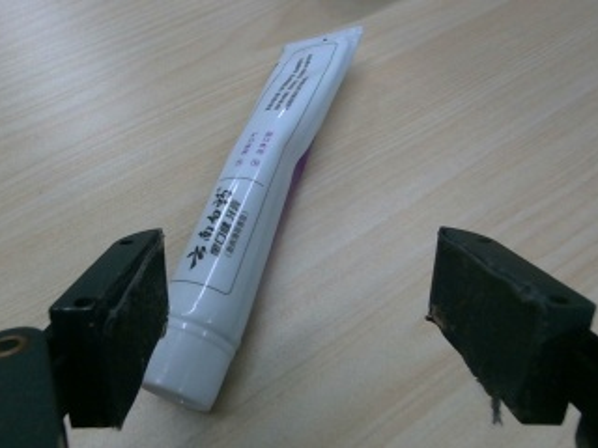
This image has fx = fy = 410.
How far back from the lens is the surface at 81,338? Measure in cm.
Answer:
6.2 centimeters
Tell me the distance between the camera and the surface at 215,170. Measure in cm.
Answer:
18.9 centimeters
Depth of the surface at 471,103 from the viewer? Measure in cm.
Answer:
21.6 centimeters
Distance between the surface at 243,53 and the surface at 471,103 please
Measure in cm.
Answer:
12.9 centimeters
